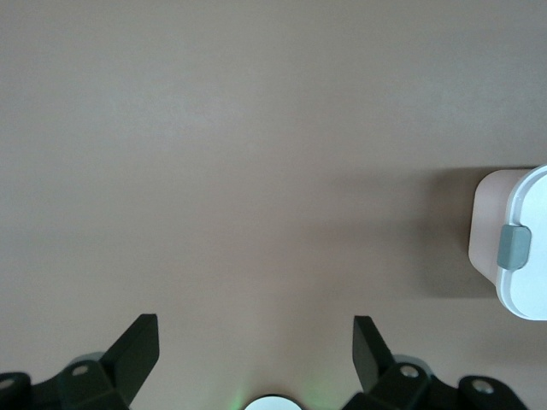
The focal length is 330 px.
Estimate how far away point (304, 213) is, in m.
0.614
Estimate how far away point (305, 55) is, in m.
0.560
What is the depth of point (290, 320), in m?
0.657
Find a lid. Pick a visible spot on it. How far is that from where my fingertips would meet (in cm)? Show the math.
Where the fingertips would meet: pixel (255, 333), depth: about 16.4 cm
Lid: pixel (521, 285), depth: about 47.7 cm
Ahead = object depth - fingertip depth = 47.7 - 16.4 = 31.3 cm
Right of the fingertips: about 36.8 cm
Down from the fingertips: about 5.0 cm
Straight-line distance = sqrt(ahead^2 + right^2 + down^2) = sqrt(31.3^2 + 36.8^2 + 5.0^2) = 48.6 cm
